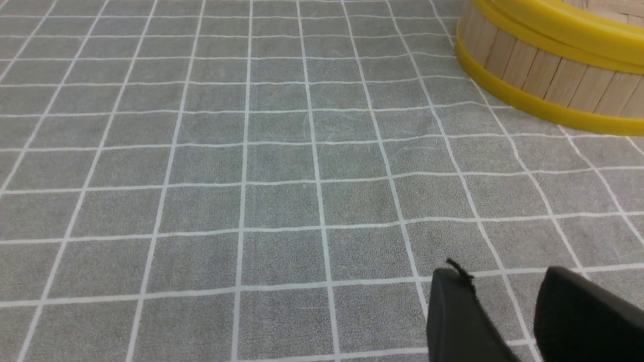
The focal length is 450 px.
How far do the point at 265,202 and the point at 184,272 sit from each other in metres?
0.063

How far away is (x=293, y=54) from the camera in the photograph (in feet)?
1.323

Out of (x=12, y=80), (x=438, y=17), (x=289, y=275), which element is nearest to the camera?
(x=289, y=275)

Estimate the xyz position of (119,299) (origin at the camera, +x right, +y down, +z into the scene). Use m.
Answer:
(-0.100, 0.055, 0.223)

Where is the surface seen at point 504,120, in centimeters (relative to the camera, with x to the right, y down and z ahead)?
(14.0, -5.1, 35.4)

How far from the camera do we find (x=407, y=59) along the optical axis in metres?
0.410

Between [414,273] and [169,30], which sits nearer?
[414,273]

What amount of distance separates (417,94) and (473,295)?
293 mm

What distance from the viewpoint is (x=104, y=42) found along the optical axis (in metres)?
0.393

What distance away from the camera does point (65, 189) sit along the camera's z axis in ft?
0.888

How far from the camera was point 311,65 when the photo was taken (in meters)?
0.392

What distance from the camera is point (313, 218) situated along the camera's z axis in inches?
10.56

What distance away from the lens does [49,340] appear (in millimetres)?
206

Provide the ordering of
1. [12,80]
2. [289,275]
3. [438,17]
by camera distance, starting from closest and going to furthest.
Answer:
[289,275], [12,80], [438,17]

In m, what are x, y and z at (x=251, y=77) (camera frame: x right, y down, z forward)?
(-0.059, -0.089, 0.371)

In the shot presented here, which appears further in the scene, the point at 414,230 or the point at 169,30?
the point at 169,30

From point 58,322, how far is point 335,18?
364mm

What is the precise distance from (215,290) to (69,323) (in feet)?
0.219

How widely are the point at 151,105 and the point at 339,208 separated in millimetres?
165

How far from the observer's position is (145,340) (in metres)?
0.209

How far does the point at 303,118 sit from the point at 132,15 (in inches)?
8.70

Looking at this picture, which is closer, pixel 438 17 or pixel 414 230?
pixel 414 230

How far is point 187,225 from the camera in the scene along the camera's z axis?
0.257 m
